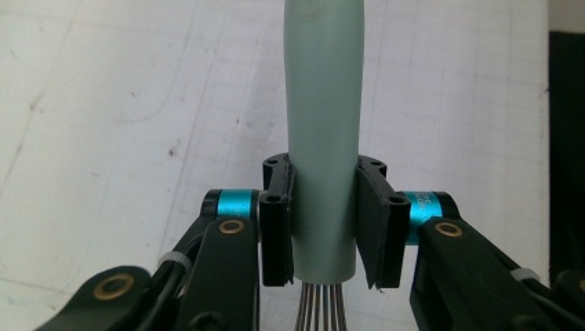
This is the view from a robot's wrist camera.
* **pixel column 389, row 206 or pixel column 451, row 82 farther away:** Pixel column 451, row 82.
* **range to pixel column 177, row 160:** 216 mm.
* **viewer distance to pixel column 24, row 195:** 215 mm.
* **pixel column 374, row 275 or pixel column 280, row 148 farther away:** Pixel column 280, row 148.
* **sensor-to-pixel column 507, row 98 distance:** 216 mm.
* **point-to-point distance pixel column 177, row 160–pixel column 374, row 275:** 176 mm.
